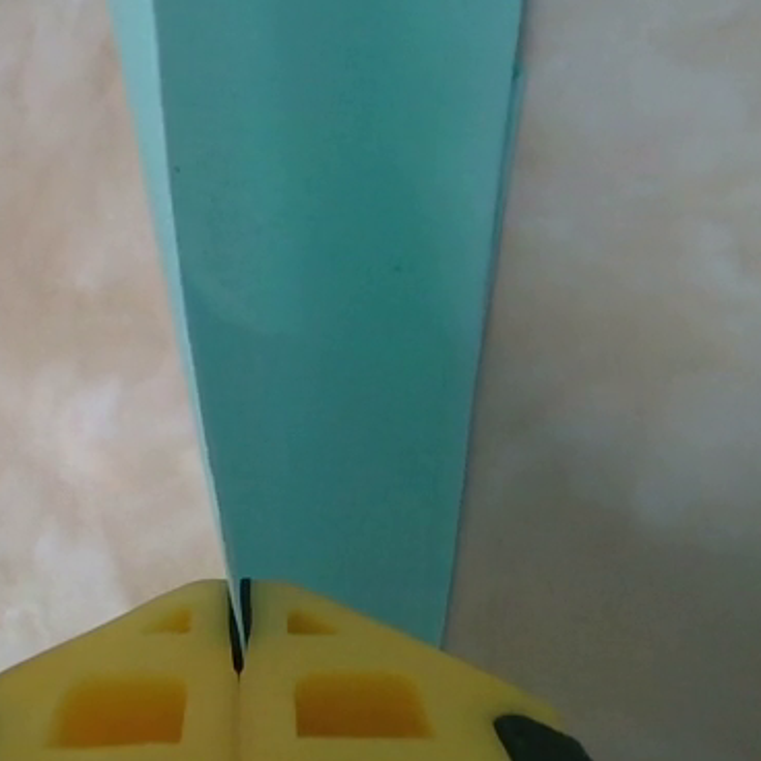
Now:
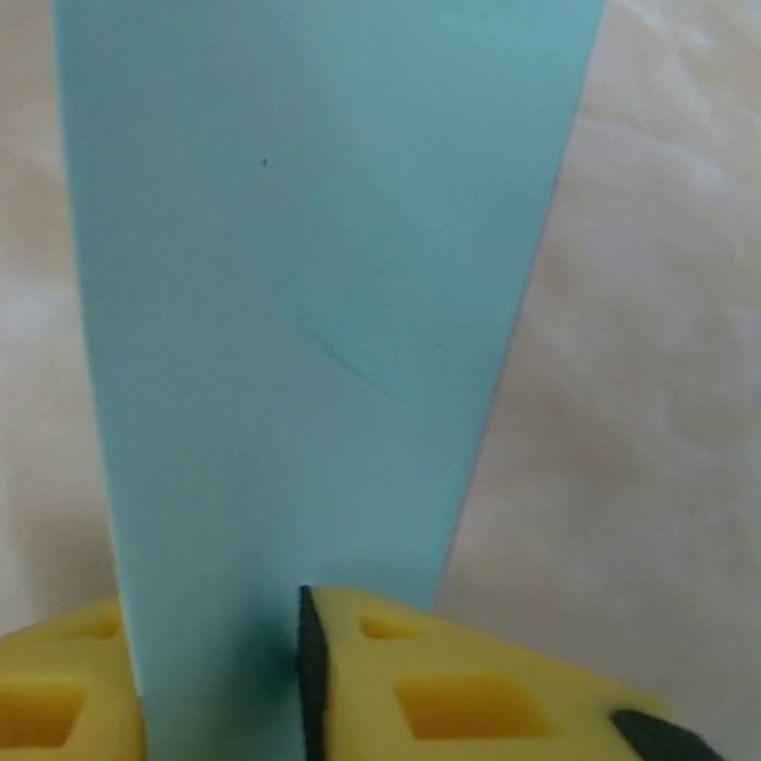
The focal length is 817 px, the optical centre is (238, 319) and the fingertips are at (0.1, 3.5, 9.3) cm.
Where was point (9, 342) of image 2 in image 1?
[92, 441]
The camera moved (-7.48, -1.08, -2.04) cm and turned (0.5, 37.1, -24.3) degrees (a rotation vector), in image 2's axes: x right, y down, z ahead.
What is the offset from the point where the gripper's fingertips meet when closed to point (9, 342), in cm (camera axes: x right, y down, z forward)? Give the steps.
Match in image 1: (92, 441)
Lens distortion: small
Corrected for the turn = (92, 441) rotated by (-0.5, -37.1, 24.3) degrees = (-694, 252)
Shift in x = -694 − 9 = -703 px
Pixels from centre = -694 − 238 = -932 px
Depth = (focal length × move right − pixels from centre × move ahead) / shift = (817 × (-7.48) − (-932) × (-2.04)) / (-703) = (-6111.16 − 1901.28) / (-703) = -8012.44 / (-703) = 11.4 cm
Right of the camera = (x − centre x) × depth / focal length = (9 − 238) × 11.4 / 817 = -3.2 cm
Down from the camera = (y − centre y) × depth / focal length = (342 − 319) × 11.4 / 817 = 0.3 cm
From the fingertips = (right, down, depth) − fingertips = (-3.2, 0.3, 11.4) − (0.1, 3.5, 9.3) = (-3.3, -3.2, 2.1) cm
Between the fingers? no
